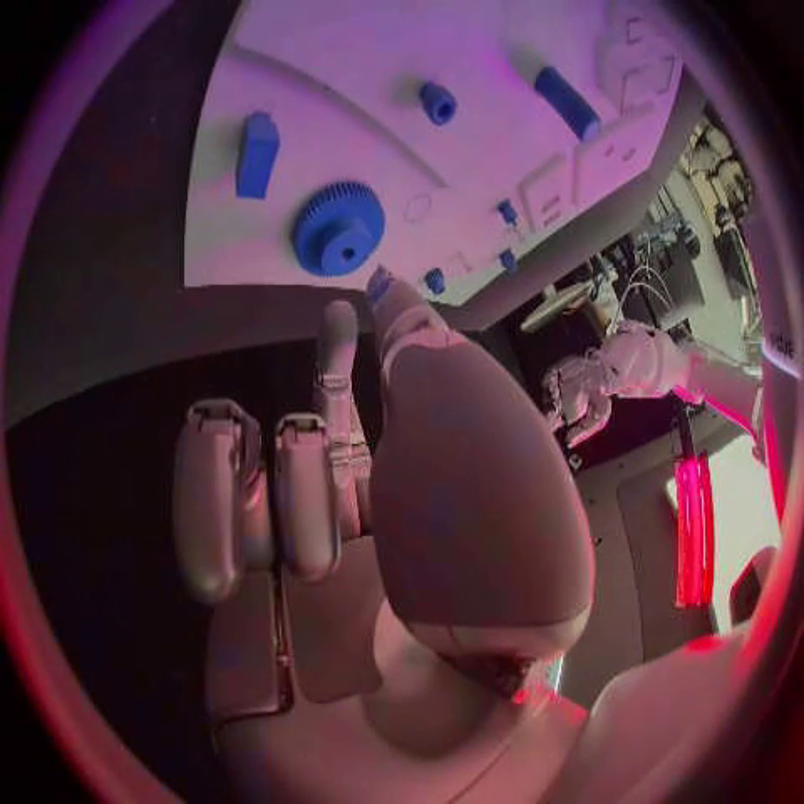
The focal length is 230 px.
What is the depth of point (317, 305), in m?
0.207
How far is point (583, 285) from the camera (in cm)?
109.8
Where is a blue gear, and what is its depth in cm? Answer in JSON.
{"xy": [342, 225], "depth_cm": 11.1}
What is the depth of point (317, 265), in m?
0.128
